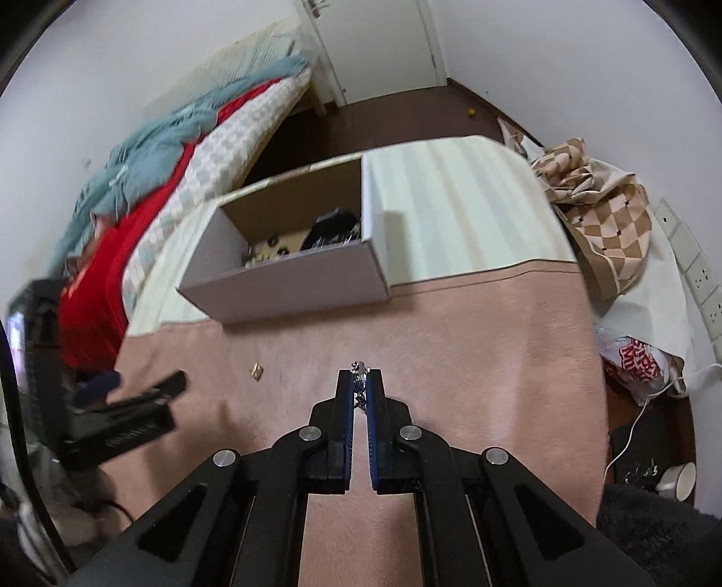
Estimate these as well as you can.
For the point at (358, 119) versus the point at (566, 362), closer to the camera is the point at (566, 362).
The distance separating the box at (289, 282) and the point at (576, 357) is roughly 224 millimeters.
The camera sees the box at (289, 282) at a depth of 205 millimeters.
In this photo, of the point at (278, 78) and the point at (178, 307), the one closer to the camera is the point at (178, 307).
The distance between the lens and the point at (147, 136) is 719 millimeters.
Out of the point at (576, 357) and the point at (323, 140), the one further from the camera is the point at (323, 140).
